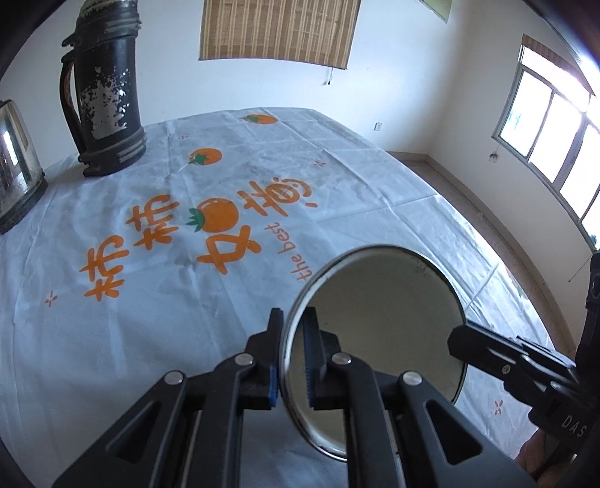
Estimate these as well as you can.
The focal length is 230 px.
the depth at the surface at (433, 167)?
It's about 106.1 inches away.
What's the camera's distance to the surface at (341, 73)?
Close to 56.8 inches.
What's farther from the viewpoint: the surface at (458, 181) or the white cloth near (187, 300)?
It's the surface at (458, 181).
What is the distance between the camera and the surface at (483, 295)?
It's about 8.6 inches away.
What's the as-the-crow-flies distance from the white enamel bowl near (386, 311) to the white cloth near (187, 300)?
I get 5.8 inches.
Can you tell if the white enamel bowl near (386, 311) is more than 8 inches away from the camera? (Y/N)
N
